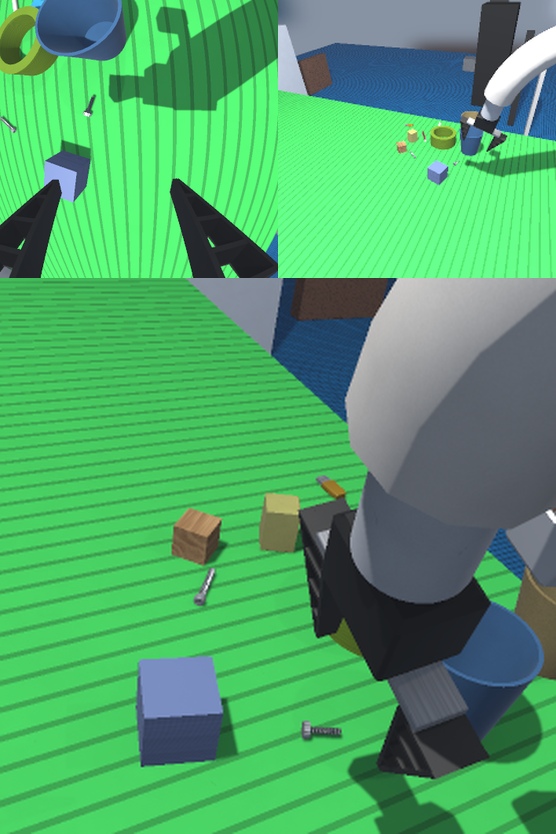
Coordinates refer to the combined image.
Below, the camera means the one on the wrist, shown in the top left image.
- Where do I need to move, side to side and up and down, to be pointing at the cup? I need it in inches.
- left 2 in and up 5 in
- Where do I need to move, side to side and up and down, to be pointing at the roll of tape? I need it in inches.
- left 7 in and up 5 in
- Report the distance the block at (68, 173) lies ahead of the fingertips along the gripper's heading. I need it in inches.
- 4 in
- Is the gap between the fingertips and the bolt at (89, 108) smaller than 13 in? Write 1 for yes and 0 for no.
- 1
